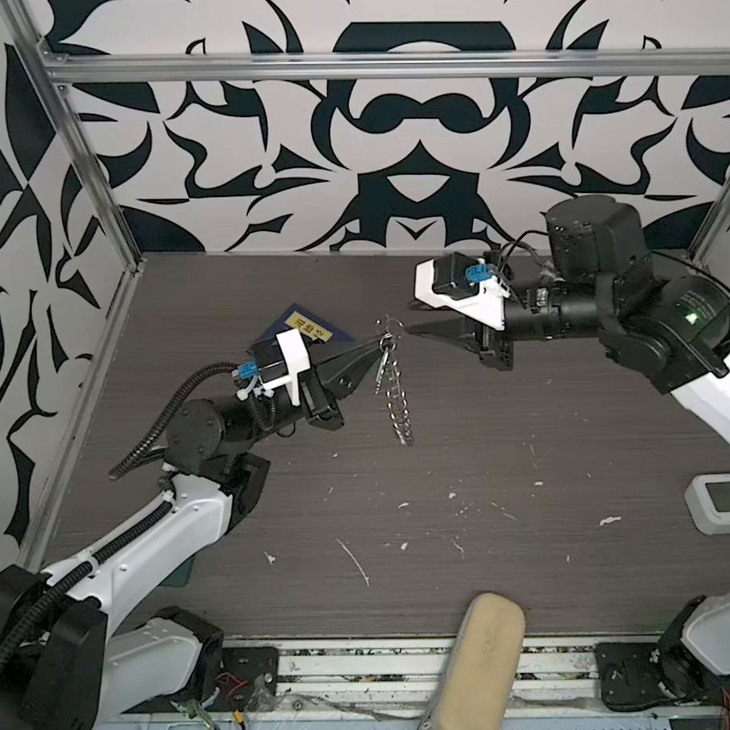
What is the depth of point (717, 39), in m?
0.939
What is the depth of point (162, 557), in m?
0.519
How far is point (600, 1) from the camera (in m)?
0.886
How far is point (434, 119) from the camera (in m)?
1.046
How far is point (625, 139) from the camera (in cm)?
107.7
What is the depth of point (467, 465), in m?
0.946
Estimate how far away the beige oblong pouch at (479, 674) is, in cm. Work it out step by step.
Physical size ≈ 8.7 cm
Edge pixels: (444, 666), (514, 682)
Size in the image = √((514 - 444)² + (682 - 666)²) = 72 px
Focal length ≈ 600 px
Distance = focal length · physical size / size in the image = 600 · 8.7 / 72 = 72.5 cm
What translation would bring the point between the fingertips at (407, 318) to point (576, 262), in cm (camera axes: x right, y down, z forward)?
13.1, -4.5, -12.4
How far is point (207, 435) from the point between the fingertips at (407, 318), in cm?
21.9
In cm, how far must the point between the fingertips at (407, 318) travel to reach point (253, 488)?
24.0
